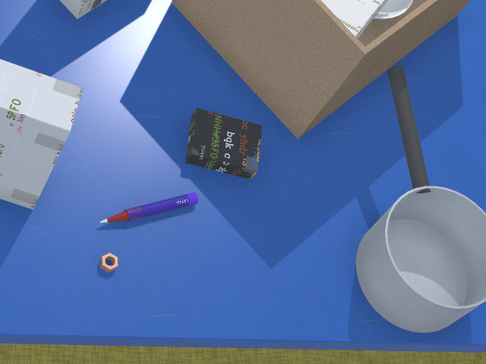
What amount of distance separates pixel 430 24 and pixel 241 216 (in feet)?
1.307

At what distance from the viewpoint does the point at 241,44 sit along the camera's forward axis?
1.702 metres

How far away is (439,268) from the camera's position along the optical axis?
1708 mm

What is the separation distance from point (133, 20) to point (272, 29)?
8.12 inches

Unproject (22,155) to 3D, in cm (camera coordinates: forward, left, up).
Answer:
(143.9, 25.0, 3.1)

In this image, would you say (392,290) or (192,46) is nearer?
(392,290)

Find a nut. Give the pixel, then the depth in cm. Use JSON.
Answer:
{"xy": [110, 258], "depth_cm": 154.6}

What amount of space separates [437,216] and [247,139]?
27.8 centimetres

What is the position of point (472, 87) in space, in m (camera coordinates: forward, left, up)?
(1.880, -0.340, 0.140)

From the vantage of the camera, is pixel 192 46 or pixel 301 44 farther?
pixel 192 46

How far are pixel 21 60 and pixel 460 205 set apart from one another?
1.976 feet

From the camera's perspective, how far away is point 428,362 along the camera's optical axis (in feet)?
8.258

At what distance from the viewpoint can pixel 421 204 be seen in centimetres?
168.9

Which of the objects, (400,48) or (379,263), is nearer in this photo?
(379,263)

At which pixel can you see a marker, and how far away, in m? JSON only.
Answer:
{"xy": [154, 208], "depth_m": 1.587}

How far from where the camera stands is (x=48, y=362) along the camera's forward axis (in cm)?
224.8

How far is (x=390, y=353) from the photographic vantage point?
2.496 metres

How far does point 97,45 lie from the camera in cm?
168.6

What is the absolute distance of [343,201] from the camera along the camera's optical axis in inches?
67.26
